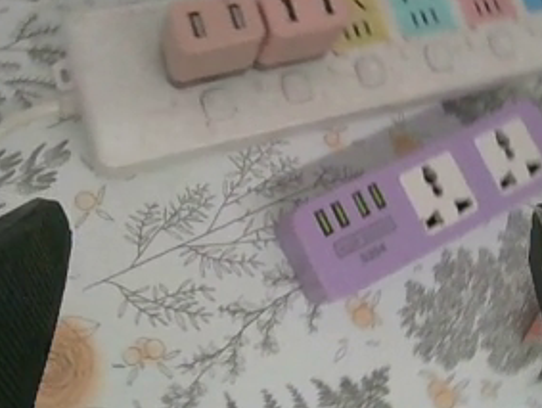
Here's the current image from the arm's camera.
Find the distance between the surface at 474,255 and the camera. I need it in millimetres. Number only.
413
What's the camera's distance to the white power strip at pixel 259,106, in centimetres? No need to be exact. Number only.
37
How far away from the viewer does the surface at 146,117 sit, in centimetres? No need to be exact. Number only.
35
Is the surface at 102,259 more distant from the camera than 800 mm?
no
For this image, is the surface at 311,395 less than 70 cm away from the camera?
yes
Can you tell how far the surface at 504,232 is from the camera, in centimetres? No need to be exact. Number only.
42
